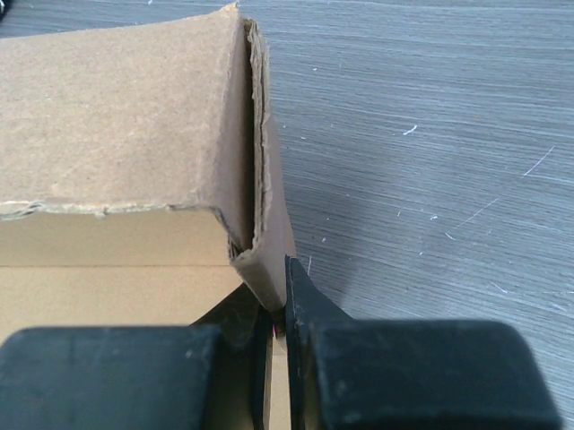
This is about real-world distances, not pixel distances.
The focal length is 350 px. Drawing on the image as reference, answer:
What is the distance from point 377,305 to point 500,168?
13.7cm

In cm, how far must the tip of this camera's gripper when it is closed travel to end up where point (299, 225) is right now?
15.2

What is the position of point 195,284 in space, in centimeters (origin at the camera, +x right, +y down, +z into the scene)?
(-6.0, 4.5, 24.1)

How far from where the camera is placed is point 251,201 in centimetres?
8.8

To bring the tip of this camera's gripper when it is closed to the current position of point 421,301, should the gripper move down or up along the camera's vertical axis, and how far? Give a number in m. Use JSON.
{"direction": "down", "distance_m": 0.044}

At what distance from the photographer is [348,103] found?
301mm

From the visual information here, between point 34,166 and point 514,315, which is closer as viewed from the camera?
point 34,166

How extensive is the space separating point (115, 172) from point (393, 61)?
28.3 cm

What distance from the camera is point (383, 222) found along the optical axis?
27.9 centimetres

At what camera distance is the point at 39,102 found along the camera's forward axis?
0.291ft

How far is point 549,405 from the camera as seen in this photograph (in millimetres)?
30

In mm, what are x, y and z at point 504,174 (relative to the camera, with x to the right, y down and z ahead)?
(164, -33, 257)

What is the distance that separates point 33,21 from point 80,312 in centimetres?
40.8

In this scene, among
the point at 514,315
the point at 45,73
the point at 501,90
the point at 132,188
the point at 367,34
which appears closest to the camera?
the point at 132,188

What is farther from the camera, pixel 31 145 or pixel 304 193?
pixel 304 193

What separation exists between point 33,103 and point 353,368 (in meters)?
0.100

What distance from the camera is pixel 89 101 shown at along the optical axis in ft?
0.280

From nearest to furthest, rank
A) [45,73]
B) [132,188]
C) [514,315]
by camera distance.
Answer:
1. [132,188]
2. [45,73]
3. [514,315]

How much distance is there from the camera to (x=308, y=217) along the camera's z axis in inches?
11.75

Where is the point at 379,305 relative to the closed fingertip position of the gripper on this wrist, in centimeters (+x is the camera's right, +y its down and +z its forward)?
(7.8, 4.9, 12.3)

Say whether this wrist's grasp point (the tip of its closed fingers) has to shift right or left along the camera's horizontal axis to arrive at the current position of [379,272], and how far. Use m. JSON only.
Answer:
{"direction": "right", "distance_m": 0.078}

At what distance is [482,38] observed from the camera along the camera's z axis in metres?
0.274

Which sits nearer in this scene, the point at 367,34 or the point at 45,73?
the point at 45,73

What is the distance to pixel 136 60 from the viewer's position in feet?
0.304

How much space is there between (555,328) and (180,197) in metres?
0.276

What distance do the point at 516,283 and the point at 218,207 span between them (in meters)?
0.256

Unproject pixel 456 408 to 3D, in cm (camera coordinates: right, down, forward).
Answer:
(1.5, 1.6, 2.9)
